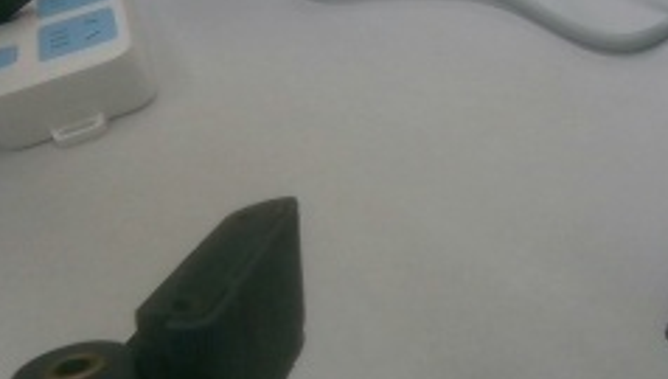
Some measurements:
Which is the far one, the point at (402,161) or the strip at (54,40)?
the strip at (54,40)
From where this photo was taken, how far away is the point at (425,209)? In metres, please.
0.221 metres
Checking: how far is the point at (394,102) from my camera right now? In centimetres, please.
26.5 centimetres
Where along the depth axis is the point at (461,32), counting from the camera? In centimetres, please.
29.2 centimetres
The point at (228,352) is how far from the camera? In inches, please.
2.9 inches
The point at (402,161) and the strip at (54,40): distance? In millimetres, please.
167 millimetres
